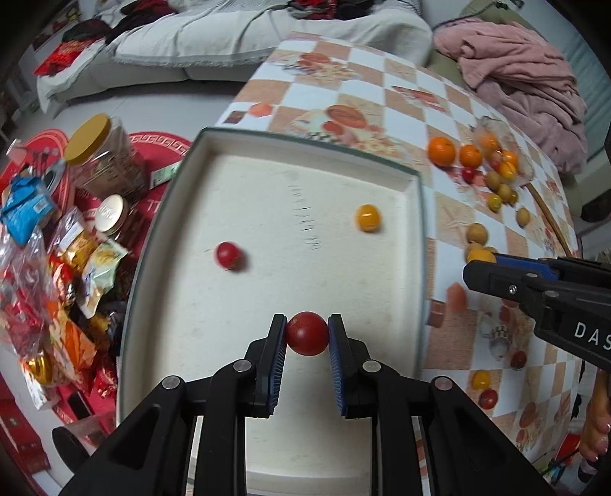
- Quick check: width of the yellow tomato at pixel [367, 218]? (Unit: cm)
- It measures about 2.3cm.
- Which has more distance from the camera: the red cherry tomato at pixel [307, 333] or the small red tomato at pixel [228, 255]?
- My answer is the small red tomato.
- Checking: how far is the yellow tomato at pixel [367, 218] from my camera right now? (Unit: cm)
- It's 19.0cm away.
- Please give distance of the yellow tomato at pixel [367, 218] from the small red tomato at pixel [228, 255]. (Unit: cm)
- It's about 11.5cm.
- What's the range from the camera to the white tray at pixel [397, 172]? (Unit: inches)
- The white tray at pixel [397, 172] sits about 8.0in away.
